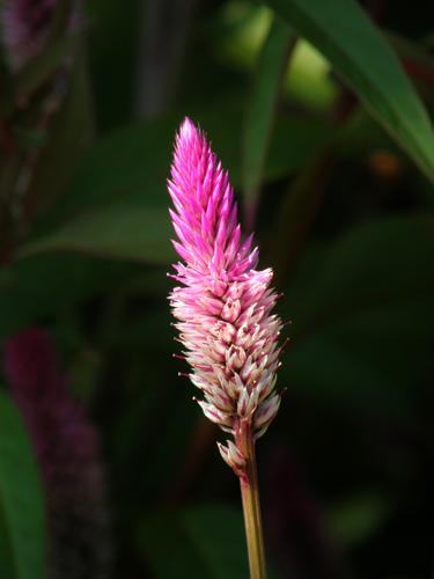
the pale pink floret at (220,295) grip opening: 2 centimeters
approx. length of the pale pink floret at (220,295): 7 centimeters
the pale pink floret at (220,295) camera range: 32 centimeters
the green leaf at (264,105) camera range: 45 centimeters
